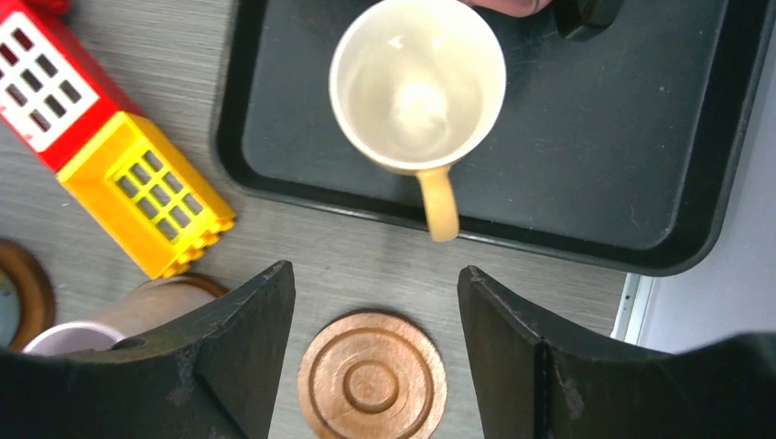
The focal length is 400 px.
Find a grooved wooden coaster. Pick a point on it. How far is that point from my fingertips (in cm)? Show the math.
Where the fingertips would meet: pixel (375, 272), depth ≈ 14.9 cm
Grooved wooden coaster: pixel (372, 381), depth ≈ 28.9 cm
Ahead = object depth − fingertip depth = 28.9 − 14.9 = 14.0 cm
Right of the fingertips ≈ -0.5 cm
Down from the fingertips ≈ 9.7 cm
Straight-line distance = √(ahead² + right² + down²) = √(14.0² + (-0.5)² + 9.7²) = 17.0 cm
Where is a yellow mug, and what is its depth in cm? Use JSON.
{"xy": [418, 69], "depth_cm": 21.9}
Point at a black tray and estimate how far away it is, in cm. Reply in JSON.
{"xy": [594, 180], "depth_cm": 27.6}
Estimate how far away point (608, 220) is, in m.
0.276
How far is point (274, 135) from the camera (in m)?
0.289
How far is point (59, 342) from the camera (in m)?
0.220
